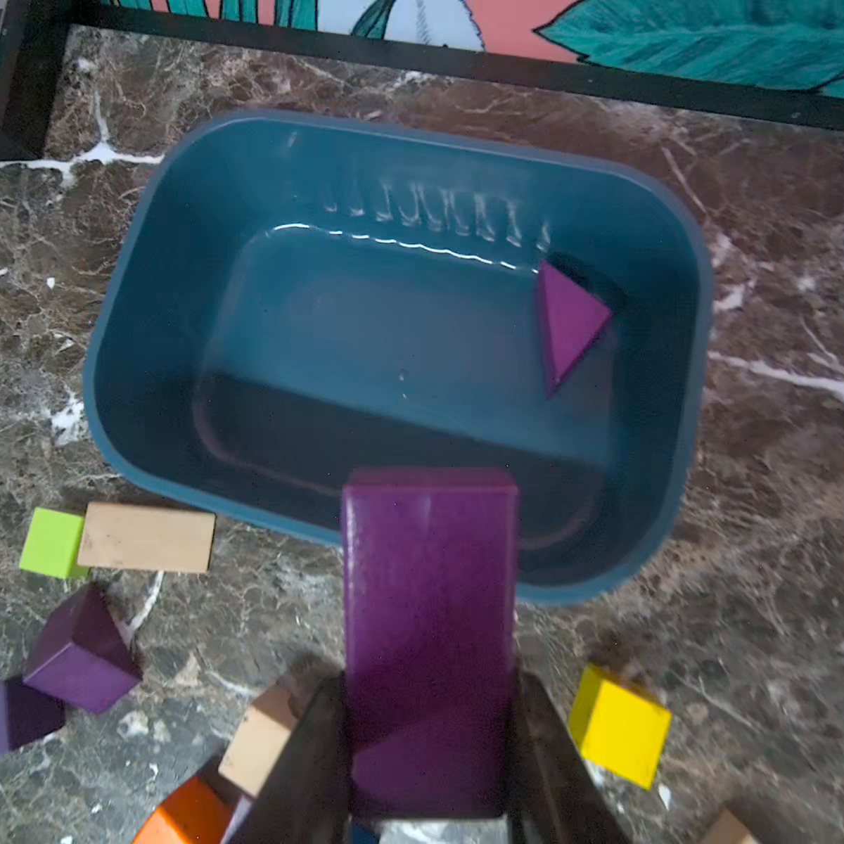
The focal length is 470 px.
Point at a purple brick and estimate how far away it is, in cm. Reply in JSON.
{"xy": [431, 628], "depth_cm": 8.0}
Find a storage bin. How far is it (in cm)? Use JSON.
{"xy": [131, 350], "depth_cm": 21.7}
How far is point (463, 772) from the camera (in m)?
0.082
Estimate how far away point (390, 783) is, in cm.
8.2
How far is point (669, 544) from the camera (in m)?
0.226
